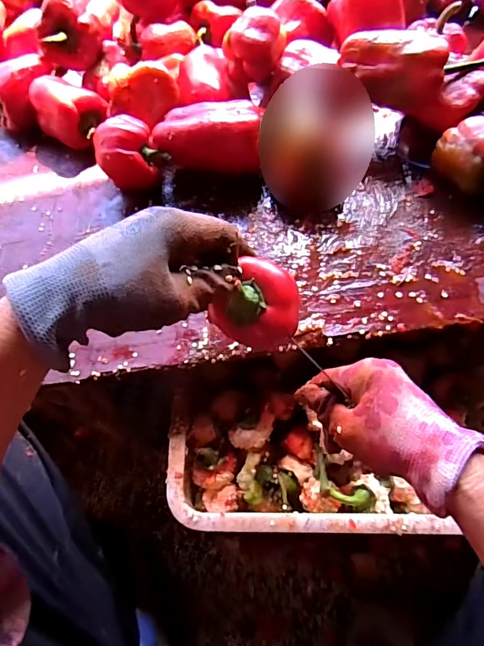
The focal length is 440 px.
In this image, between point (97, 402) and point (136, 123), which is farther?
point (97, 402)

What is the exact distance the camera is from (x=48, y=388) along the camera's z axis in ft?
2.297

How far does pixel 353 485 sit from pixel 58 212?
441mm

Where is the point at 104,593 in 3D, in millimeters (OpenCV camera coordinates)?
(-119, 233, 382)

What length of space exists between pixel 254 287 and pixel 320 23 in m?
0.431

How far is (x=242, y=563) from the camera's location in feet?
2.124

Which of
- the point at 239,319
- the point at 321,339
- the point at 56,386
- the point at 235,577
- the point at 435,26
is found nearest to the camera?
the point at 239,319

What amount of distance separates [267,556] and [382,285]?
17.43 inches

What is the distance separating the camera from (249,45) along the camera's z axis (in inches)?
19.05

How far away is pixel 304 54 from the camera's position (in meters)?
0.505

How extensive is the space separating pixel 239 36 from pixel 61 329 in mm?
415

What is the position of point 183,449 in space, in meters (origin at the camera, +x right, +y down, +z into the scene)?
(-0.058, 0.127, 0.445)

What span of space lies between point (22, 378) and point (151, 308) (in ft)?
0.248

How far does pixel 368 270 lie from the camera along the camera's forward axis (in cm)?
46.0

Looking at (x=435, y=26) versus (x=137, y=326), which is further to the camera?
(x=435, y=26)

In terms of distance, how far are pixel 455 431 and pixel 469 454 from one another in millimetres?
20

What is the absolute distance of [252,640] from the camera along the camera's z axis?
1.988 ft

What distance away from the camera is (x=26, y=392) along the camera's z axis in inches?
9.52

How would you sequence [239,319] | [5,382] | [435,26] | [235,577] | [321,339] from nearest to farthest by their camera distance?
[5,382]
[239,319]
[321,339]
[435,26]
[235,577]

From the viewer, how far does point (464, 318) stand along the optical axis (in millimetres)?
430

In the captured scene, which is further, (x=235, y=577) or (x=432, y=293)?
(x=235, y=577)

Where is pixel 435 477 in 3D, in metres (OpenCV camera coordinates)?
(0.119, 0.095, 0.273)

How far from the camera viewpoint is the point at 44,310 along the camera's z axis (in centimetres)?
22.0
